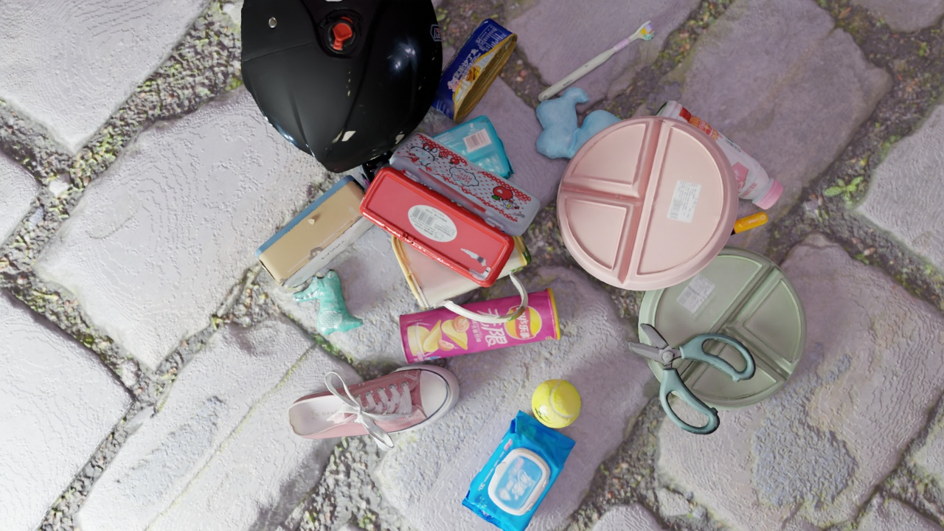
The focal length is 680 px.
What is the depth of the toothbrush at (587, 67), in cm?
95.9
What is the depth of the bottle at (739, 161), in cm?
92.3
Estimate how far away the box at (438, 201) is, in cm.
87.3
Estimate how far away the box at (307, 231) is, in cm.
92.7
